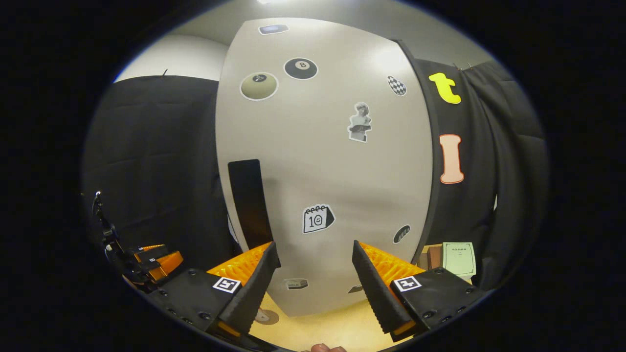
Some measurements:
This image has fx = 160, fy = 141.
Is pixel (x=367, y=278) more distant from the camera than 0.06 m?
yes

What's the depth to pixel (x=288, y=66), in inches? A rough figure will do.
Roughly 5 in from the viewpoint.

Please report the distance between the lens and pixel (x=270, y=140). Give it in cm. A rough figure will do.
Approximately 14 cm.

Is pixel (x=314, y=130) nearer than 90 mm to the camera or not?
no

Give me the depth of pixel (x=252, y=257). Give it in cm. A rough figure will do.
It's roughly 11 cm from the lens.

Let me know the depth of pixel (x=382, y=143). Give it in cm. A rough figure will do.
That's 17 cm.

